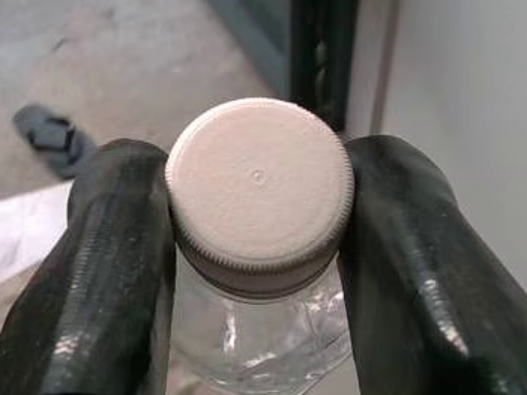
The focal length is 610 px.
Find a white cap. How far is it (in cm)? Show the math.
Pixel: (258, 170)
Edges: (245, 100), (281, 295)
Apparent size = √((281 - 245)² + (295 - 100)²) = 198 px
Real size ≈ 3.0 cm
Distance = focal length · real size / apparent size = 610 · 3.0 / 198 = 9.2 cm
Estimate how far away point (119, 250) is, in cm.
6.7
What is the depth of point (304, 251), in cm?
8.2
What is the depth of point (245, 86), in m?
1.30
